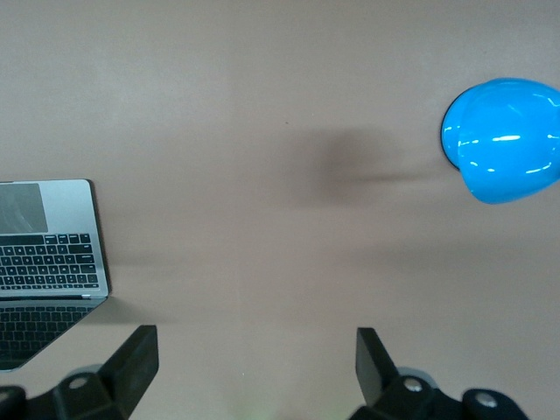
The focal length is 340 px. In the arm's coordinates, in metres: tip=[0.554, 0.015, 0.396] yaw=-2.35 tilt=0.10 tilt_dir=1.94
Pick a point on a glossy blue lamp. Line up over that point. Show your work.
Glossy blue lamp: pixel (500, 141)
Spot straight below the gripper: (283, 197)
Error right in the image ≈ 0.202 m
Error up in the image ≈ 0.089 m
Image right, in the arm's axes = (cos(yaw), sin(yaw)) = (cos(-2.35), sin(-2.35)) = (-0.703, -0.711)
Image up, in the arm's axes = (-sin(yaw), cos(yaw)) = (0.711, -0.703)
Move = error right × image right + error up × image up = 0.202 × (-0.703, -0.711) + 0.089 × (0.711, -0.703) = (-0.079, -0.206) m
Target = tip + move = (0.554, 0.015) + (-0.079, -0.206) = (0.475, -0.191) m
Distance to move = √((-0.079)² + (-0.206)²) = 0.221 m
Lined up already (within 0.02 m)? 0.221 ≥ 0.02, so no
